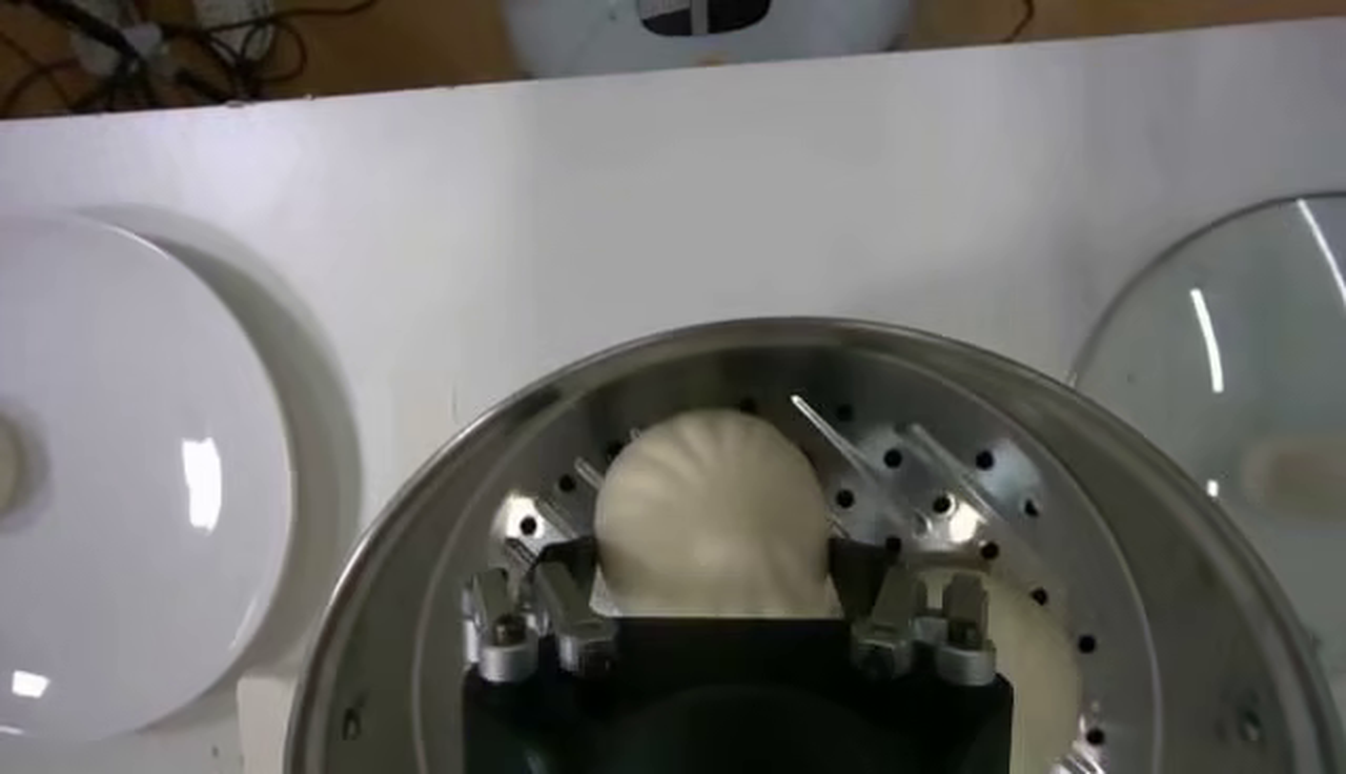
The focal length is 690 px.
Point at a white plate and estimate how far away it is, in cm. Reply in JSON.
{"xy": [127, 484], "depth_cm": 43.0}
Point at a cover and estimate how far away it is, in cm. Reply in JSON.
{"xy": [1241, 402], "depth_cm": 38.2}
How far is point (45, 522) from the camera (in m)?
0.437
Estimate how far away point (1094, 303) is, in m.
0.385
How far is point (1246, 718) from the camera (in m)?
0.205
